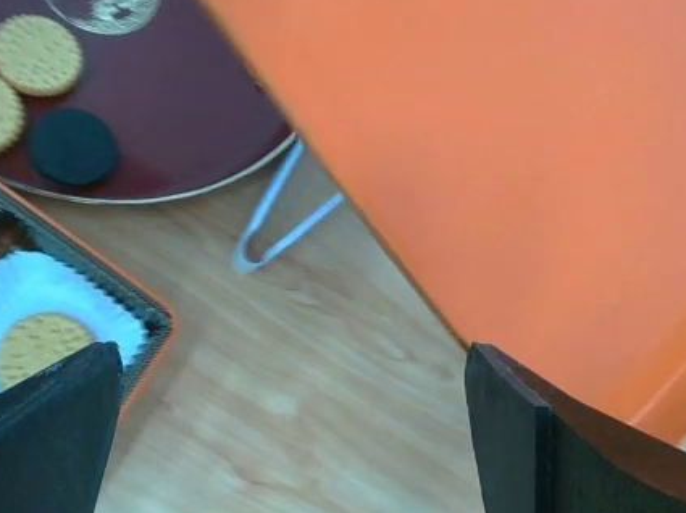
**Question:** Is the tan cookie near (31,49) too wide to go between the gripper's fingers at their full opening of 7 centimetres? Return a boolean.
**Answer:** false

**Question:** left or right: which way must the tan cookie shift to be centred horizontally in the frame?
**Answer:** right

